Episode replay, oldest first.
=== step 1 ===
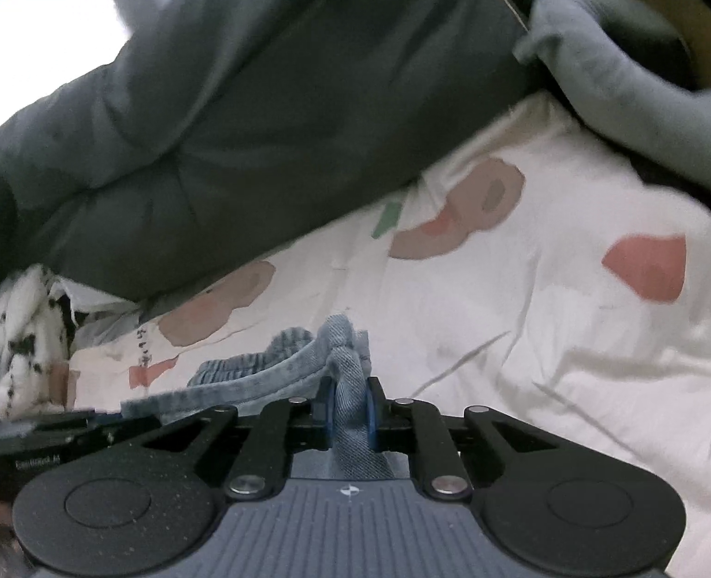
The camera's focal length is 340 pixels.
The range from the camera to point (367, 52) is 11.2 inches.
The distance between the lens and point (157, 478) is 2.0 inches.
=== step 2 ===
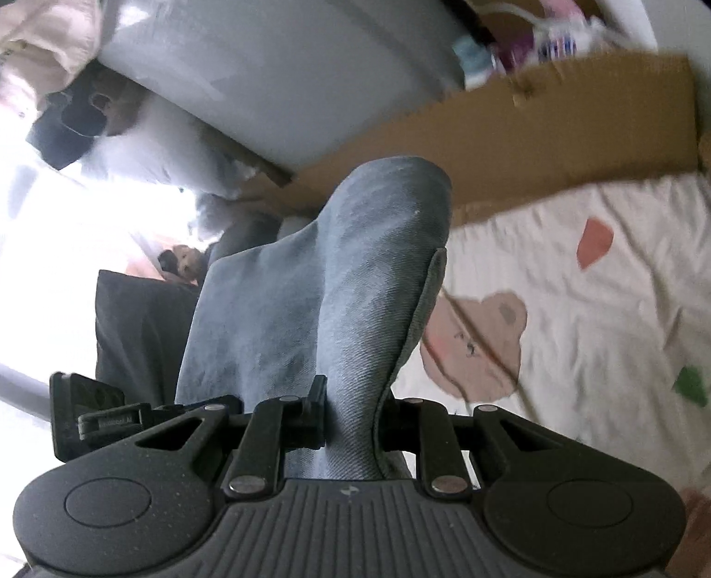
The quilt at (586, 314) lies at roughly 14.3 inches from the camera.
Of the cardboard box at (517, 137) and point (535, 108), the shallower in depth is point (535, 108).
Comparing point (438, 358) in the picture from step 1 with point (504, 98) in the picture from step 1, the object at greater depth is point (504, 98) in the picture from step 1.
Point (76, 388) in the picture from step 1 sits 15.4 inches from the camera.
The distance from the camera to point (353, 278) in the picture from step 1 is 12.7 inches.
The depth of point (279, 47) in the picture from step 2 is 16.8 inches.
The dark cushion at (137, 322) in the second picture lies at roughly 27.8 inches from the camera.
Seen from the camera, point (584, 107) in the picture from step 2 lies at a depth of 11.5 inches.
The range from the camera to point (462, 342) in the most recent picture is 19.2 inches.
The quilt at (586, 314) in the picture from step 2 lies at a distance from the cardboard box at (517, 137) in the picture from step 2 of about 9.8 inches.
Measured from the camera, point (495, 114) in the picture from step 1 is 12.0 inches away.
